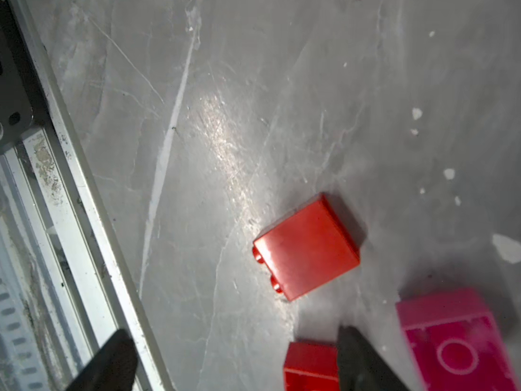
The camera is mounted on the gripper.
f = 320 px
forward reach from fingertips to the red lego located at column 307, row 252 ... 5.1 centimeters
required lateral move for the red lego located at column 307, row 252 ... Right
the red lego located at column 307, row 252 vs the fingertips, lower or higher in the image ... Higher
